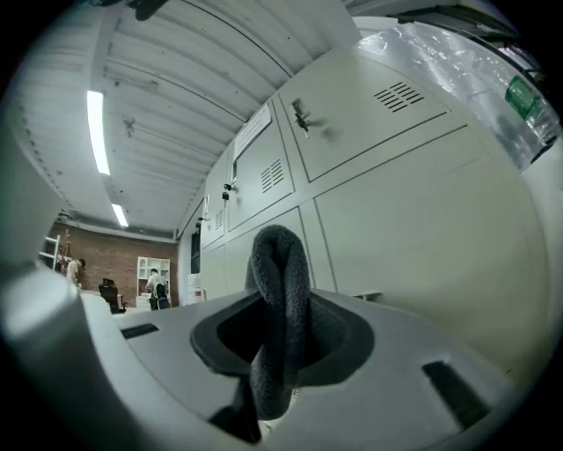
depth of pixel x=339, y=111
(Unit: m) 0.194 m
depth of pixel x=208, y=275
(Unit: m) 0.472 m
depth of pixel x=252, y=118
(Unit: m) 0.454 m
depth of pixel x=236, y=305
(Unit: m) 0.069 m
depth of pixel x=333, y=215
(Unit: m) 0.181 m
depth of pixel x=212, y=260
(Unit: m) 0.455 m
